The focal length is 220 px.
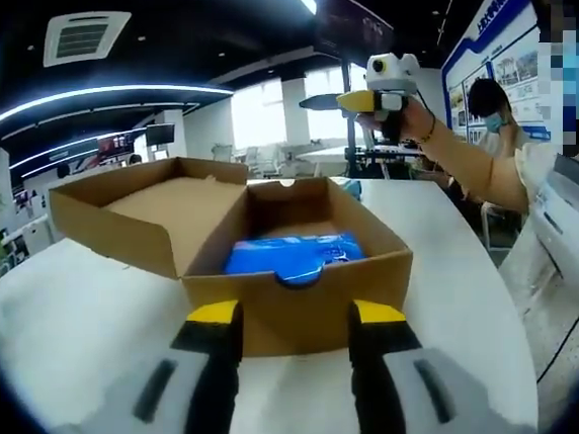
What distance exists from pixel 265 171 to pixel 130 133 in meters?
2.755

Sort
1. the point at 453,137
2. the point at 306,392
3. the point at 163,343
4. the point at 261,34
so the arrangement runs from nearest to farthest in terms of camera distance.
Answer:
the point at 306,392, the point at 163,343, the point at 453,137, the point at 261,34

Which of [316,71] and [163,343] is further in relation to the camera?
[316,71]

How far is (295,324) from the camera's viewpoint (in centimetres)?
14.1

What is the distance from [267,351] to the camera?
15.4cm

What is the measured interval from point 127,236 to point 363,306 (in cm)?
16.2

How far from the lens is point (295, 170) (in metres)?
4.069

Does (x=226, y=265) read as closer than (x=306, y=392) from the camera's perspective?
No

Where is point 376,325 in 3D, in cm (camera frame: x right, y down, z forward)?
(4.2, 5.3, 8.8)

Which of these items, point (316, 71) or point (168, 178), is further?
point (316, 71)

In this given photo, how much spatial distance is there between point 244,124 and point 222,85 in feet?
4.033

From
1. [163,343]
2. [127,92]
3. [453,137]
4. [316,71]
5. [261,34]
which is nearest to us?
[163,343]

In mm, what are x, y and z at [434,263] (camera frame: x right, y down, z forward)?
(203, 67, 243)

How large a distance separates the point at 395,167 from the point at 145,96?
5.141 metres

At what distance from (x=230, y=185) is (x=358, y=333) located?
0.335 m

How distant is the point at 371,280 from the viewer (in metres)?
0.133

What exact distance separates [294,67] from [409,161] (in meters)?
3.494

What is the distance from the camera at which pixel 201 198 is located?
27.9 cm

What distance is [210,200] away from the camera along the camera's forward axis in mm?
278

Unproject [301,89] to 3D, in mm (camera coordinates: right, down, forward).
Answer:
(254, -2832, 4128)

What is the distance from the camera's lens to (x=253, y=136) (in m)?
4.888

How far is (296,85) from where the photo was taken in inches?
162.75

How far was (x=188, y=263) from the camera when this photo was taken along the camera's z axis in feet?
0.460
